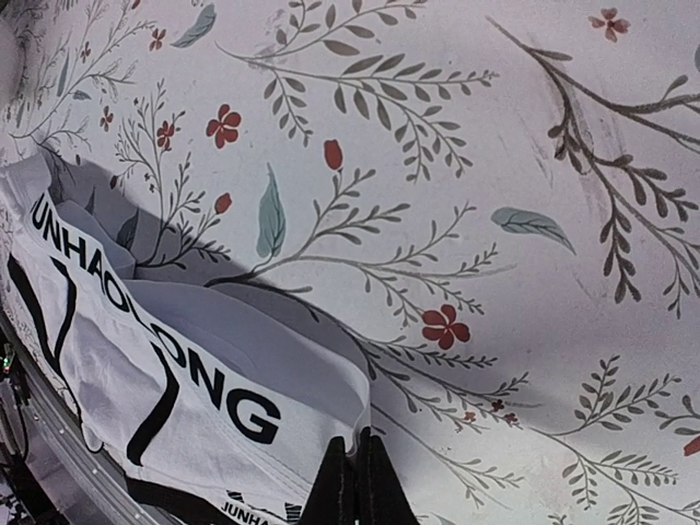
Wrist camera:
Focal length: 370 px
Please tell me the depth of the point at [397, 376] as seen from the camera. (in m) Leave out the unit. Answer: 0.117
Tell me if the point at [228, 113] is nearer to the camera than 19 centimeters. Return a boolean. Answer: true
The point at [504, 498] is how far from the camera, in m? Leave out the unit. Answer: 0.108
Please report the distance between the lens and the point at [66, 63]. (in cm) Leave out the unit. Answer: 17.7
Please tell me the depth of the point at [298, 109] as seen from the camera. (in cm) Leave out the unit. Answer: 11.4
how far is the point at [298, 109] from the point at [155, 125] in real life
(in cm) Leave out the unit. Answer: 7.7
